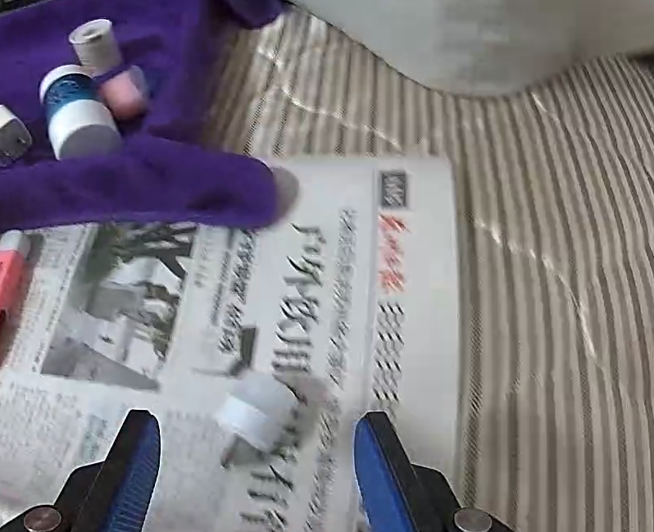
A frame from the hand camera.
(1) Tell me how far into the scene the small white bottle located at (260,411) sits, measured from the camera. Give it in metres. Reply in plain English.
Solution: Around 0.163 m.
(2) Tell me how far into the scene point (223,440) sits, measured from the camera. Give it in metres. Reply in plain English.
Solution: Around 0.174 m.
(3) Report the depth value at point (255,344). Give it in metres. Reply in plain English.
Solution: Around 0.194 m.
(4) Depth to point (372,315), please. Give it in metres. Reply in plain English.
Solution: Its depth is about 0.196 m.
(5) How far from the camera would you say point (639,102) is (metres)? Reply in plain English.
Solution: Point (639,102) sits about 0.273 m away.
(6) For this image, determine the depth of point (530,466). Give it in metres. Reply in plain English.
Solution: Estimated at 0.164 m.
